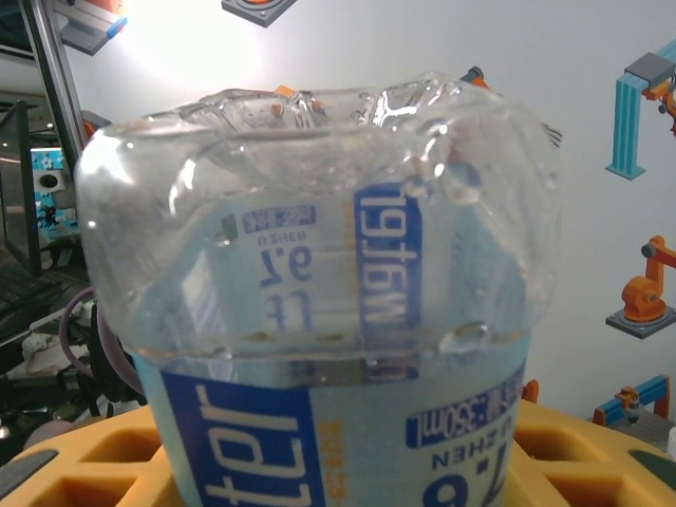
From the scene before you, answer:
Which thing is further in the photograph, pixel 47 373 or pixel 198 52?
pixel 47 373

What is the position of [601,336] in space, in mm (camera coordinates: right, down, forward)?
(469, 150, 737)

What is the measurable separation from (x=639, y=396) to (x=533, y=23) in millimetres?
680

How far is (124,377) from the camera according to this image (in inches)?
17.34

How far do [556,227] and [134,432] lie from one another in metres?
0.738

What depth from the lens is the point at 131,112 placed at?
675 mm

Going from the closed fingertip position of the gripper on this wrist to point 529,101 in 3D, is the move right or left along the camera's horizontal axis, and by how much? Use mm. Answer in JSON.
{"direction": "right", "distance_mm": 294}

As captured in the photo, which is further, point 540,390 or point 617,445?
point 540,390

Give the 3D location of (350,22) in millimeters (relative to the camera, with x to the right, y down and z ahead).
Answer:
(17, -346, 623)

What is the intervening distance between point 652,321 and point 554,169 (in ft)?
1.086

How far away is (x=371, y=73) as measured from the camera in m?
0.642

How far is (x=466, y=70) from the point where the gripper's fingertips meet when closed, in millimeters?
653

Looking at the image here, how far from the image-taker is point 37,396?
120.4cm

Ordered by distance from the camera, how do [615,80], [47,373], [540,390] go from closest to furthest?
[615,80]
[540,390]
[47,373]

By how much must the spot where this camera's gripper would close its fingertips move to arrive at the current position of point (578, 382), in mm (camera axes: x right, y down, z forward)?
(443, 207, 671)

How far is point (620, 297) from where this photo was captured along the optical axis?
715mm

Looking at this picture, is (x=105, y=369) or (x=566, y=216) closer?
(x=105, y=369)

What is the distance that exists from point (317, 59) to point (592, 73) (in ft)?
1.366

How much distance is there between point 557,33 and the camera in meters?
0.610

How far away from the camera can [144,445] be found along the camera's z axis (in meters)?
0.073

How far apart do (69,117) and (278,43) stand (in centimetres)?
35.2

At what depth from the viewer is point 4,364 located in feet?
3.908

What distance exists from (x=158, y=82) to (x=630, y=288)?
857 millimetres

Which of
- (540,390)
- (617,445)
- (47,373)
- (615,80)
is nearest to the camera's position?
(617,445)

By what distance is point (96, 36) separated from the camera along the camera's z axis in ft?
2.114

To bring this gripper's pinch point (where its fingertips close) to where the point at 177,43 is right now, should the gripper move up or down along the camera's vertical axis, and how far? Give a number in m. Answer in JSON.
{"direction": "up", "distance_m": 0.358}

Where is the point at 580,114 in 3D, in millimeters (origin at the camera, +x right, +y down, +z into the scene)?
(374, -214, 640)
